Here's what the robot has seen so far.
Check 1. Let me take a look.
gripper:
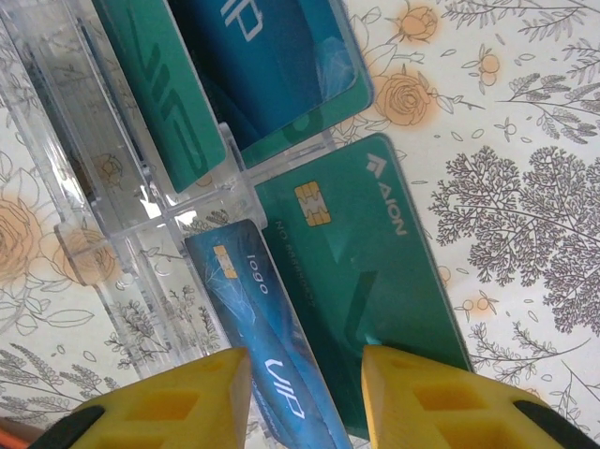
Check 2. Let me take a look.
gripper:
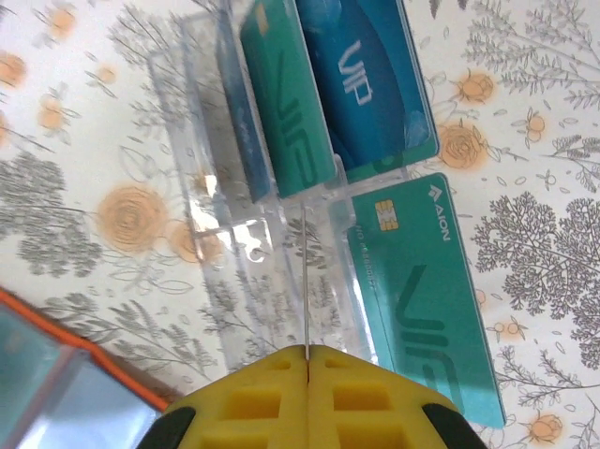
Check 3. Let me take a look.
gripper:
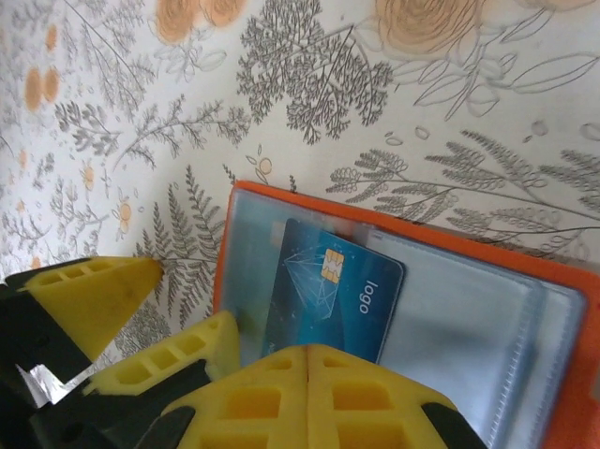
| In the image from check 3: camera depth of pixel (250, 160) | 174 millimeters |
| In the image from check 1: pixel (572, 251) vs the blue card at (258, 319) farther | pixel (572, 251) |
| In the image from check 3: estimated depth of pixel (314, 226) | 145 millimeters |
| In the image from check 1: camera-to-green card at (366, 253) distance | 86 millimeters |
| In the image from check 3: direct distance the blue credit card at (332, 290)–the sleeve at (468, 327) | 49 millimeters |
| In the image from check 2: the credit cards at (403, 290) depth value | 137 millimeters |
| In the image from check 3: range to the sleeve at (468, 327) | 110 millimeters |
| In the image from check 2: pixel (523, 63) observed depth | 230 millimeters |
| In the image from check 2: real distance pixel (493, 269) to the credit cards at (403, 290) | 124 millimeters |
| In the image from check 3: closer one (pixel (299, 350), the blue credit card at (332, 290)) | pixel (299, 350) |
